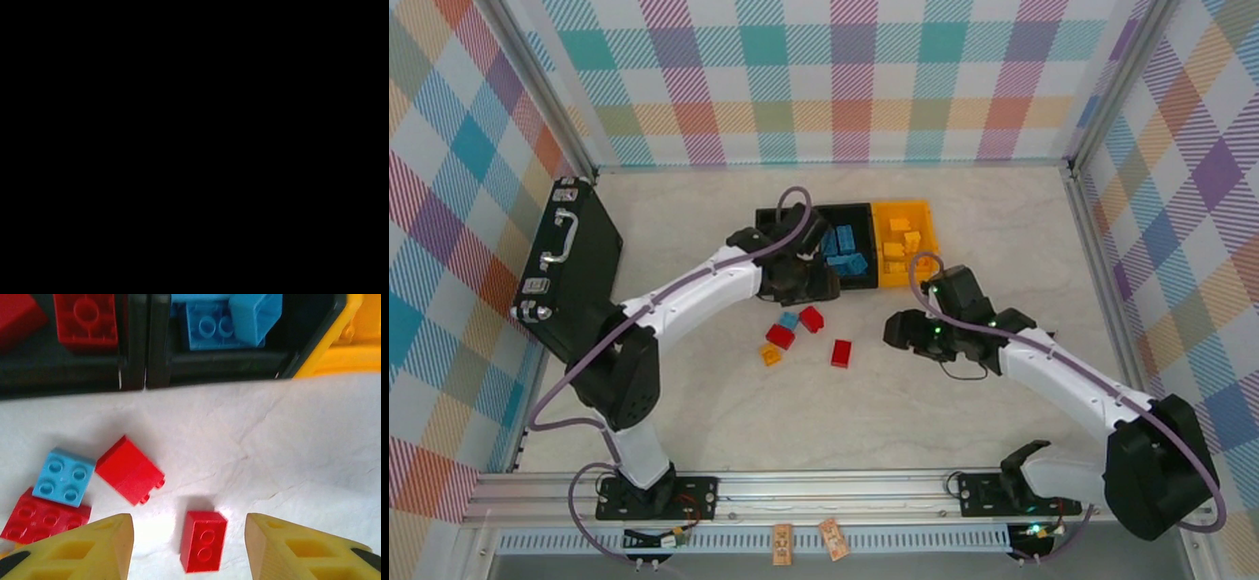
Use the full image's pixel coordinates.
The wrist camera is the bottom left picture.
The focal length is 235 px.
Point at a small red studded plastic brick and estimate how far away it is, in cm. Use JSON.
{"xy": [202, 541], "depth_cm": 19.9}
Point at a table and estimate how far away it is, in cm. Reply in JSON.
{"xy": [286, 449], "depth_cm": 23.8}
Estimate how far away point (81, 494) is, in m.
0.167
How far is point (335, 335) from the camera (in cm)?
15.3
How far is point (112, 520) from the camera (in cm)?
8.2
